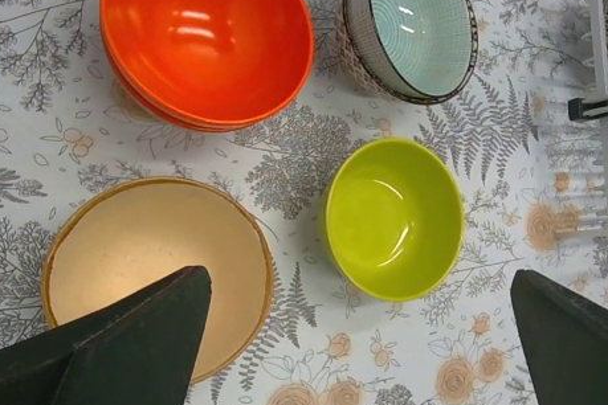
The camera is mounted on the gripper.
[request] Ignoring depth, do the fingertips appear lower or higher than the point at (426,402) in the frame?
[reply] higher
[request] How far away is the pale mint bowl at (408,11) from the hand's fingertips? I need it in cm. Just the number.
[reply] 28.9
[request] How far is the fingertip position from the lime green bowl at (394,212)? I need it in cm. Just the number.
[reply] 26.1
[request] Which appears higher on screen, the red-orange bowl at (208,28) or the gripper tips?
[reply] the red-orange bowl at (208,28)
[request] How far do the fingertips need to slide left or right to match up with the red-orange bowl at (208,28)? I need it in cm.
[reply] left 9.1
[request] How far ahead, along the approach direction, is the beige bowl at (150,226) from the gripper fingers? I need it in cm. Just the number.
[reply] 11.1
